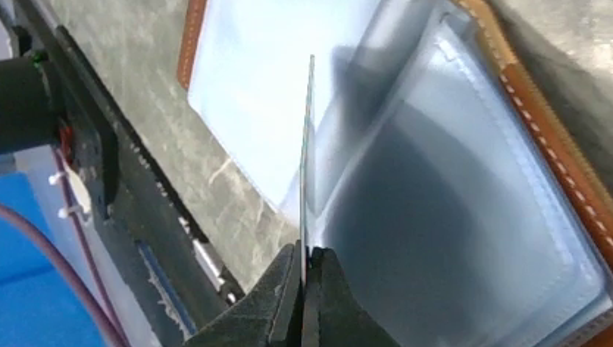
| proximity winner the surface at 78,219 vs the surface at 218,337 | surface at 218,337 |
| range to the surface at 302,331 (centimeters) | 10 |
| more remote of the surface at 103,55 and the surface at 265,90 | surface at 103,55 |
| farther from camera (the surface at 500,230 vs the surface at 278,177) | surface at 278,177 |
